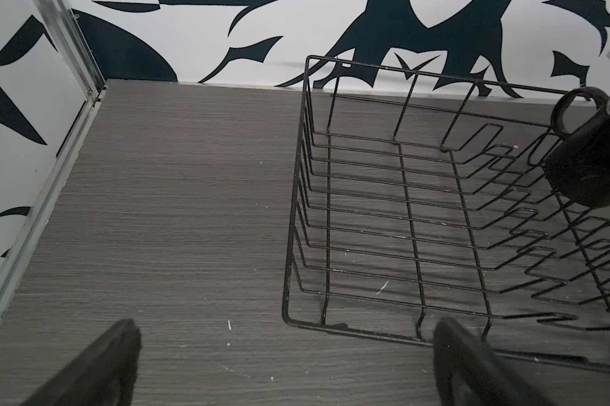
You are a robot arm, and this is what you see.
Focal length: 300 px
The dish rack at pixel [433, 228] — how far ahead of the fingertips along the approach axis? Report lengths in centimeters. Tell me briefly.
Answer: Looks like 27.7 cm.
Tell me which way, left or right, the TCP should go for the dish rack. Tell me briefly.
Answer: Right.
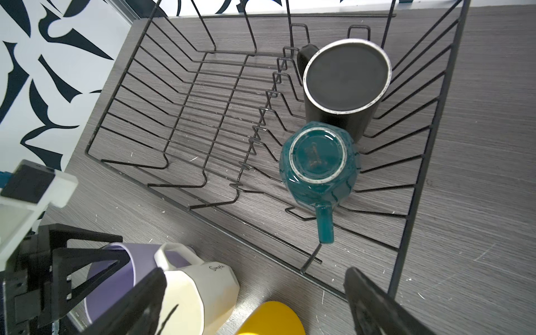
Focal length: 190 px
The black mug at pixel [345, 71] — how far ahead of the fingertips along the approach axis? Report lengths in centimeters. Tell me briefly.
Answer: Looks like 14.9 cm.
Tell me which way, left or right, the TCP should go for the dish rack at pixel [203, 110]. Tell me briefly.
Answer: Left.
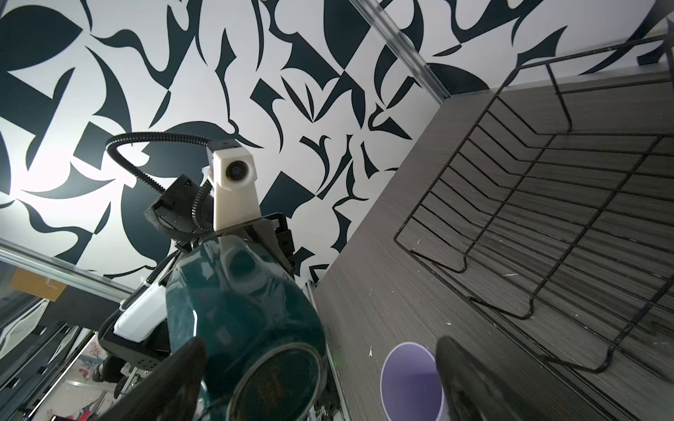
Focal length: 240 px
The dish rack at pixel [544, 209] — how far ahead of the fingertips along the approach axis? Report lengths in centimeters. Tell me briefly.
Answer: Looks like 26.3 cm.
Tell me which way, left or right, the TCP should go for the dish rack. Tell me briefly.
Answer: Right.
